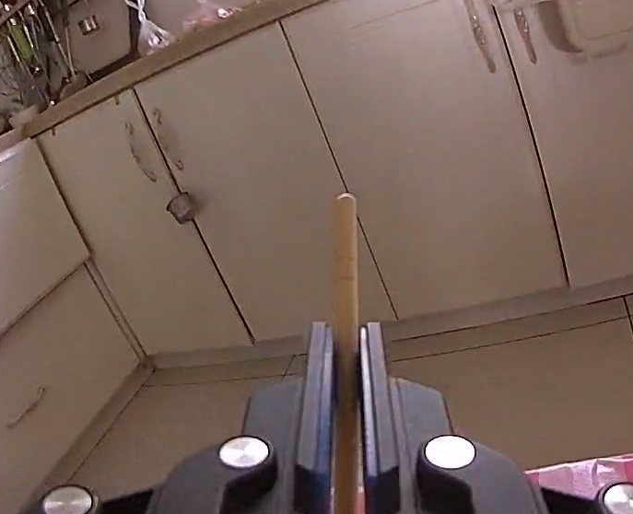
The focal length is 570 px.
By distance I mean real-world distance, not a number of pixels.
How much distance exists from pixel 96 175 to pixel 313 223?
0.532 meters

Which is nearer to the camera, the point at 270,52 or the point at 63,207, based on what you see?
the point at 270,52

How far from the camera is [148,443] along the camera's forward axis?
1.259m

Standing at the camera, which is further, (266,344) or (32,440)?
(266,344)

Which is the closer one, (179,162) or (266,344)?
(179,162)

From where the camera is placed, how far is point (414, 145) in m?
1.000

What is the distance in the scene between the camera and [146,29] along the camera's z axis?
47.01 inches

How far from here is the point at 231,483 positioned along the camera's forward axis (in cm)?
7.7

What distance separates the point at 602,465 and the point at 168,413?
1203 mm

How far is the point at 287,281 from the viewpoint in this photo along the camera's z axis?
4.077ft

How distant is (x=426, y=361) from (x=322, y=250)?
12.59 inches

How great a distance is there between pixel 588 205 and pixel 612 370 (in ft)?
1.005

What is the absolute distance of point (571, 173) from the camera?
930 mm

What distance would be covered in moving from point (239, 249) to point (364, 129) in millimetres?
401

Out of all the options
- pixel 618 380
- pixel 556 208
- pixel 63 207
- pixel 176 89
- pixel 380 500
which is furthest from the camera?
pixel 63 207

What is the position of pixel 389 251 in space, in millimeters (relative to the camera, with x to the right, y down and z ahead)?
(145, -11, 1128)

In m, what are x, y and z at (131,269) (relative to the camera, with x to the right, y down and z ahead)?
(-0.461, 0.036, 1.360)

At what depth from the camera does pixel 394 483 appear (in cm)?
8.0

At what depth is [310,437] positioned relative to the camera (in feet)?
0.291

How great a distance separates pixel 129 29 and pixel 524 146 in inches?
46.49

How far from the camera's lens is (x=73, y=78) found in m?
1.519

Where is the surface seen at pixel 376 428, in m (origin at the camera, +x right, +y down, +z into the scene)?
(0.010, 0.029, 0.091)

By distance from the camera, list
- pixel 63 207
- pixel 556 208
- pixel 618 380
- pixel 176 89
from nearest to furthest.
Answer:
1. pixel 618 380
2. pixel 556 208
3. pixel 176 89
4. pixel 63 207
